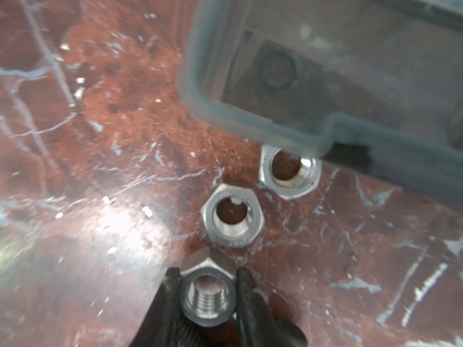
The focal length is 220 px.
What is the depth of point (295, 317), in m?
0.10
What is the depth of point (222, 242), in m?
0.09
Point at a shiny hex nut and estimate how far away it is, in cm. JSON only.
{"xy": [207, 269], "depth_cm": 8.8}
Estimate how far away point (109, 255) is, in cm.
10.9
